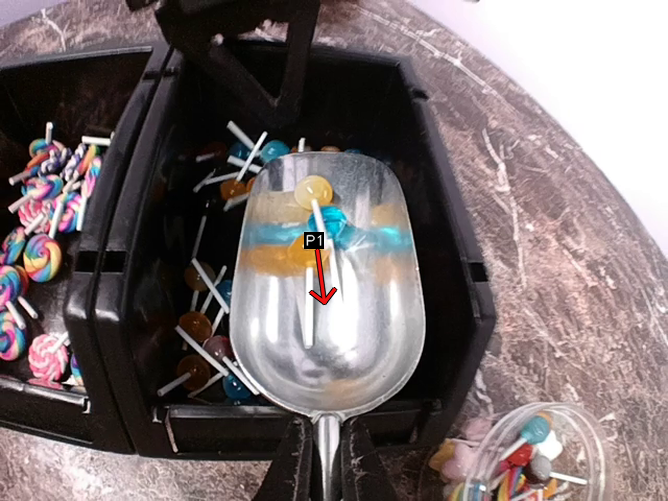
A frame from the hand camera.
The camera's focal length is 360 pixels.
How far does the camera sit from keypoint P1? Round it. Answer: 0.11 m
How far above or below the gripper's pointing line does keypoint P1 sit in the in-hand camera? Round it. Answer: Up: 0.03 m
